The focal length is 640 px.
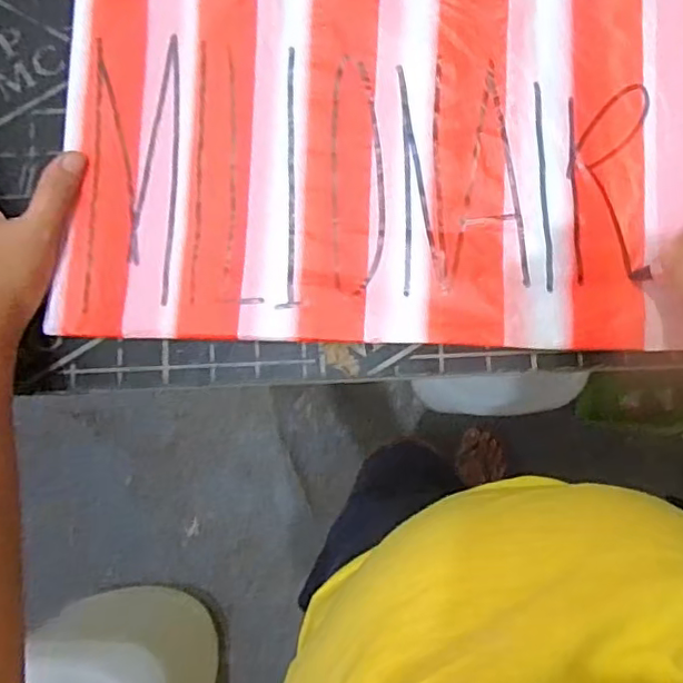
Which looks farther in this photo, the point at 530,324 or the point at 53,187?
the point at 53,187

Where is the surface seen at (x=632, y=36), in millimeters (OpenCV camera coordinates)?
(180, -189, 373)

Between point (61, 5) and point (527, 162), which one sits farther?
point (61, 5)

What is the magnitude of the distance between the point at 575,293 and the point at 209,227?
8.74 inches

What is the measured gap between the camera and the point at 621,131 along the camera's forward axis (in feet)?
1.214

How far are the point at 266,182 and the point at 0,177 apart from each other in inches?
6.57

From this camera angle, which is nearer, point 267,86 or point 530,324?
point 530,324

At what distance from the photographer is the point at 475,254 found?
1.219 feet

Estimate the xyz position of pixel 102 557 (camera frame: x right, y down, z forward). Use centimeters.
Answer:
(-44.5, 41.0, 129.0)

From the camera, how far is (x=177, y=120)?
1.334 feet

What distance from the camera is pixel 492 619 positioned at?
25.3 cm

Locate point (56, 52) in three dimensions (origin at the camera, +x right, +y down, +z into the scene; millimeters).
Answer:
(-178, -183, 423)

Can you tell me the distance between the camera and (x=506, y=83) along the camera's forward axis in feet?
1.238

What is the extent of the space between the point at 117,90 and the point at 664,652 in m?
0.419

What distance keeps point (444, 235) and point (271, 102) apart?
13.6 centimetres

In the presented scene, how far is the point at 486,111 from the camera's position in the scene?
377 mm

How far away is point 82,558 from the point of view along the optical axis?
4.157 feet

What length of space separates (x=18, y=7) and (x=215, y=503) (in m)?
1.023

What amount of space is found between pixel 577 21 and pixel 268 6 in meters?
0.194

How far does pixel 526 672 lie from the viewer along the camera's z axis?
9.04 inches

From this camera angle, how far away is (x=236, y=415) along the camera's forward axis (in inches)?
51.71
